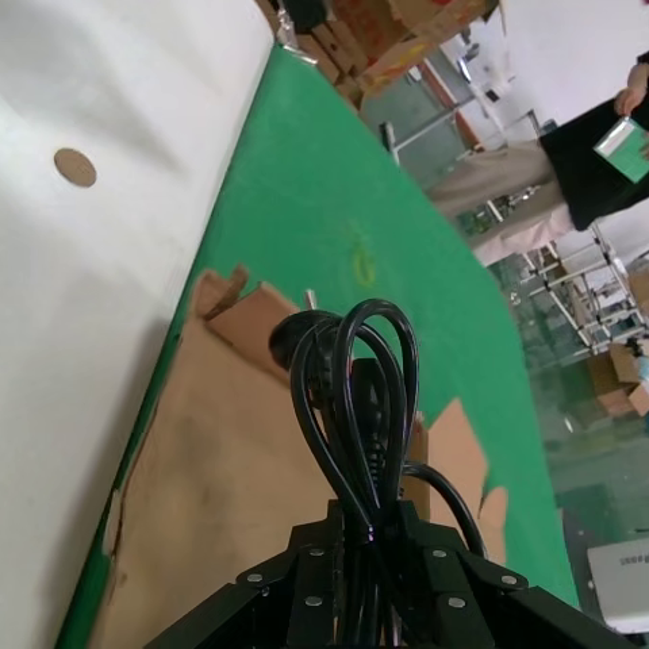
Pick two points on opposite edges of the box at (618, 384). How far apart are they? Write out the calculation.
Real size ≈ 56.7 cm
Edge pixels: (606, 353), (630, 412)
Size in the image = √((630 − 606)² + (412 − 353)²) = 64 px
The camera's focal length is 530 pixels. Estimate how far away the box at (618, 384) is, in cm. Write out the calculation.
Distance from the camera = focal length × real size / size in the image = 530 × 56.7 / 64 = 469.5 cm
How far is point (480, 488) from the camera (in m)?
0.50
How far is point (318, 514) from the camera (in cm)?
34.6
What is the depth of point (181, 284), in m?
0.34
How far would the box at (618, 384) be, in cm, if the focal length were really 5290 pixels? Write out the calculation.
Distance from the camera = focal length × real size / size in the image = 5290 × 56.7 / 64 = 4686.6 cm
